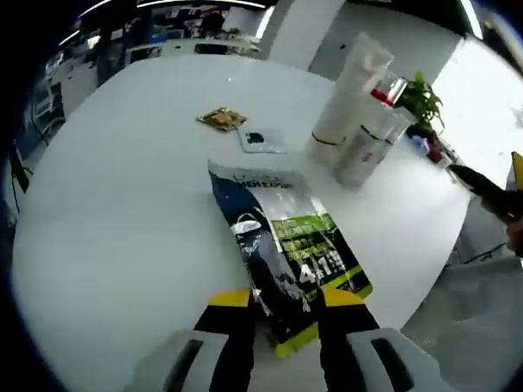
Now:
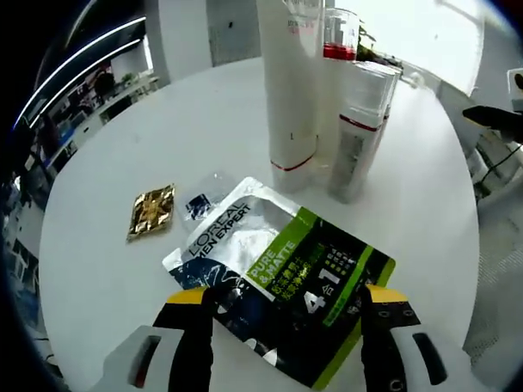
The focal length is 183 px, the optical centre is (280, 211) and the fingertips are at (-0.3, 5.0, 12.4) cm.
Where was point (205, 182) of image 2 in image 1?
[266, 130]
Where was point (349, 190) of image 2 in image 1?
[347, 173]
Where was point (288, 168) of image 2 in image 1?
[319, 141]
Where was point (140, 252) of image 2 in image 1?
[202, 134]
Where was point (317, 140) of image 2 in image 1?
[344, 139]
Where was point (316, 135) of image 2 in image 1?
[344, 135]
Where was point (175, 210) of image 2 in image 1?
[239, 130]
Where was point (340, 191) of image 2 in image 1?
[339, 171]
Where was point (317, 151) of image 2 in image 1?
[340, 145]
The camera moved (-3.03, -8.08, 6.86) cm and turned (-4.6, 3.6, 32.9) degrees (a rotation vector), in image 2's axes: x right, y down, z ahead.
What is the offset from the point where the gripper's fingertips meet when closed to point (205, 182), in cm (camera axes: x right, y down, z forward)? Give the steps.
In image 1: (266, 130)
Lens distortion: too large to triangulate
Depth ≈ 18.4 cm
Right of the camera ≈ -8.1 cm
Down from the camera ≈ -3.2 cm
Offset = (right, down, depth) - fingertips = (-8.1, -3.2, 18.4) - (-0.3, 5.0, 12.4) = (-7.8, -8.2, 6.0) cm
Would the fingertips close on that exact spot? no
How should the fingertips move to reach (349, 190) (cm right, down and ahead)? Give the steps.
In image 1: (347, 173)
Lens distortion: too large to triangulate
Depth ≈ 14.7 cm
Right of the camera ≈ 5.9 cm
Down from the camera ≈ -1.8 cm
Offset = (right, down, depth) - fingertips = (5.9, -1.8, 14.7) - (-0.3, 5.0, 12.4) = (6.2, -6.8, 2.3) cm
Would the fingertips close on that exact spot? no
